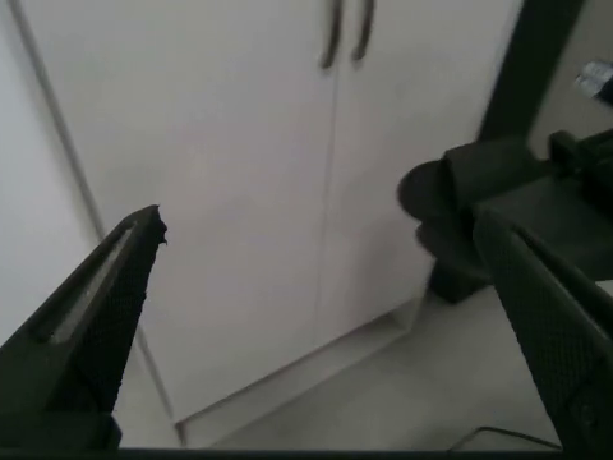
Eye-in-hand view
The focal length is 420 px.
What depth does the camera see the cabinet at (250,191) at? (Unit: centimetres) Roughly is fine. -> 44 centimetres or so.
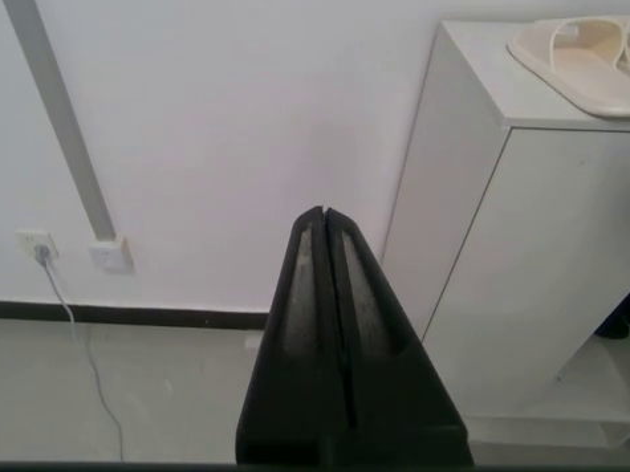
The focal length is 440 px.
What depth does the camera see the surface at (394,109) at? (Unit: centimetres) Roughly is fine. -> 73 centimetres or so.
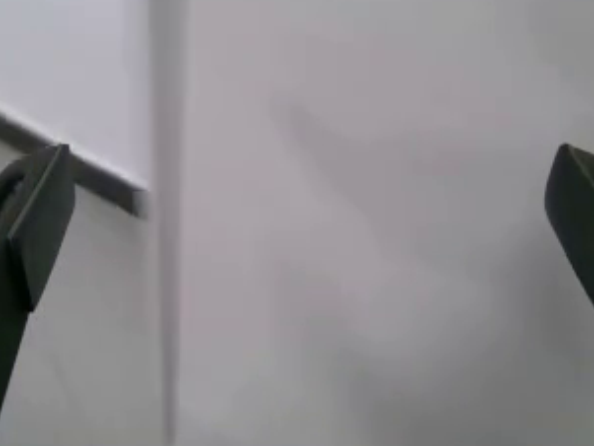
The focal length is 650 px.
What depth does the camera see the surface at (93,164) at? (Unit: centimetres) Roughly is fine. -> 89 centimetres or so.
